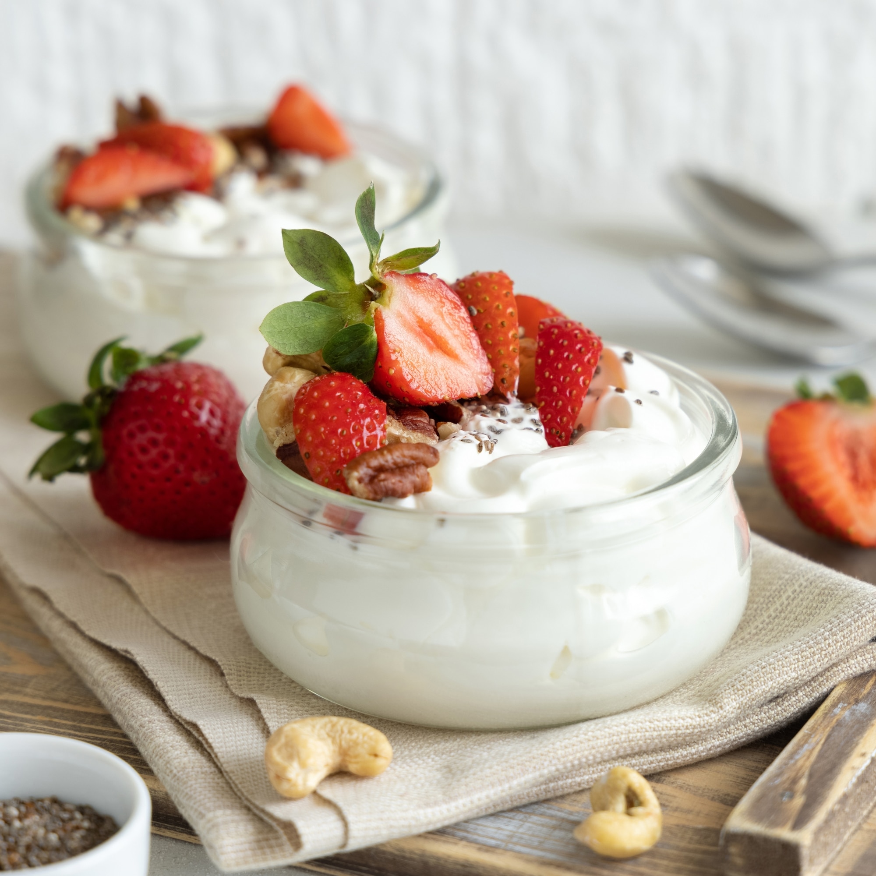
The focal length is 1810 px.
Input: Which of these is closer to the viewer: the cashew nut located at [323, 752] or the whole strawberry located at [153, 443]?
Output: The cashew nut
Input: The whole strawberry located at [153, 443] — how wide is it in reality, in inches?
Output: Around 1.6 in
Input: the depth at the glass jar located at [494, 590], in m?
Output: Around 0.338 m
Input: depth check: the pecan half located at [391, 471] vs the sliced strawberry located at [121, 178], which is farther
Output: The sliced strawberry
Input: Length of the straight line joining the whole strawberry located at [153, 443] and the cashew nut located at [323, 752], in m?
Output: Around 0.111 m
